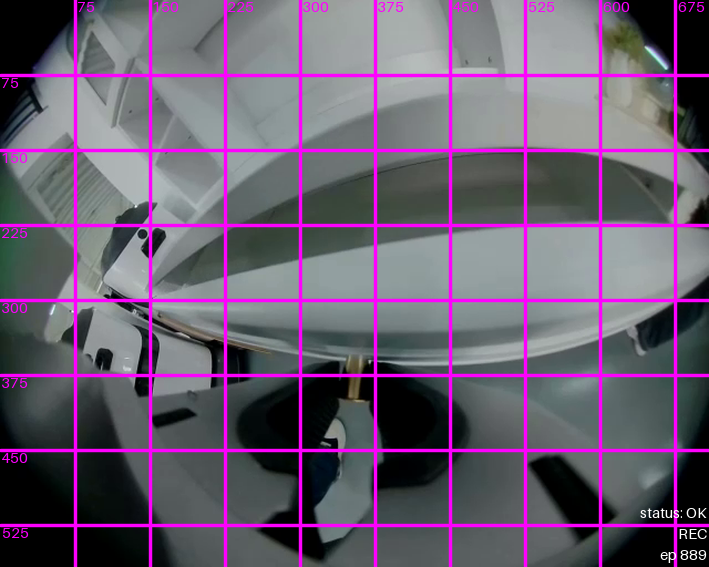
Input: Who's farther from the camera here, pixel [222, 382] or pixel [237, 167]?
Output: Pixel [222, 382]
